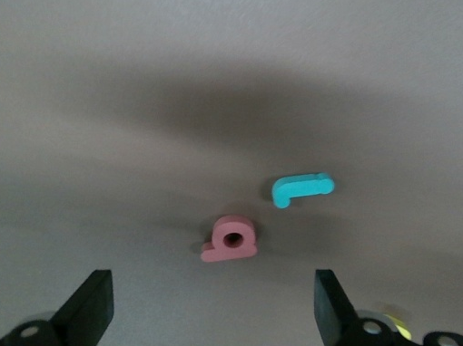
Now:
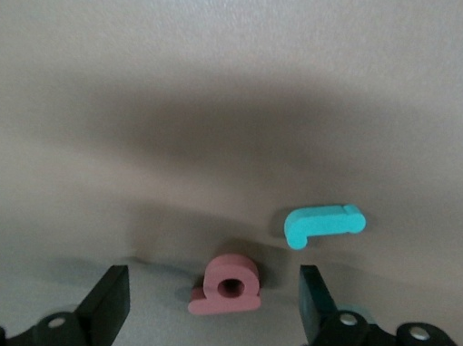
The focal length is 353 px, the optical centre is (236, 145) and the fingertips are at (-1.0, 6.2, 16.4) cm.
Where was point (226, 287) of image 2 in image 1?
[229, 239]
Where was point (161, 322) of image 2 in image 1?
[180, 270]
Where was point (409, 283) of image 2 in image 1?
[372, 231]
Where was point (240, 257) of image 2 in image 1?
[238, 216]
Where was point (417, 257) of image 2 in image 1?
[377, 211]
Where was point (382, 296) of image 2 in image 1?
[351, 242]
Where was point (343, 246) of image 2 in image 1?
[318, 205]
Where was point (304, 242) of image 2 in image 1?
[287, 202]
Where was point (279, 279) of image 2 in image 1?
[269, 230]
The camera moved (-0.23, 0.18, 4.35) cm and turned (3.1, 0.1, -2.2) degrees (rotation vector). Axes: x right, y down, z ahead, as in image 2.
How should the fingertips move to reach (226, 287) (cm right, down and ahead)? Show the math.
Same point in image 1: (229, 239)
Lens distortion: small
Corrected for the turn = (229, 239) rotated by (-3.1, -0.1, 2.2) degrees = (224, 259)
Disparity in y = 259 - 287 = -28 px
Pixels from centre = 259 - 145 = 114 px
Depth = (focal length × move down - pixels from centre × move ahead) / disparity = (353 × 0.18 - 114 × 4.35) / (-28) = (63.54 - 495.9) / (-28) = -432.36 / (-28) = 15.4 cm
Right of the camera = (x - centre x) × depth / focal length = (226 - 236) × 15.4 / 353 = -0.4 cm
Down from the camera = (y - centre y) × depth / focal length = (287 - 145) × 15.4 / 353 = 6.2 cm
From the fingertips = (right, down, depth) - fingertips = (-0.4, 6.2, 15.4) - (-1.0, 6.2, 16.4) = (0.6, 0.0, -1.0) cm
Between the fingers? yes
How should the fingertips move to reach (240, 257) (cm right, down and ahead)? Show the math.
Same point in image 1: (238, 216)
Lens distortion: small
Corrected for the turn = (238, 216) rotated by (-3.1, -0.1, 2.2) degrees = (234, 236)
Disparity in y = 236 - 257 = -21 px
Pixels from centre = 236 - 145 = 91 px
Depth = (focal length × move down - pixels from centre × move ahead) / disparity = (353 × 0.18 - 91 × 4.35) / (-21) = (63.54 - 395.85) / (-21) = -332.31 / (-21) = 15.8 cm
Right of the camera = (x - centre x) × depth / focal length = (240 - 236) × 15.8 / 353 = 0.2 cm
Down from the camera = (y - centre y) × depth / focal length = (257 - 145) × 15.8 / 353 = 5.0 cm
From the fingertips = (right, down, depth) - fingertips = (0.2, 5.0, 15.8) - (-1.0, 6.2, 16.4) = (1.2, -1.2, -0.6) cm
Between the fingers? maybe
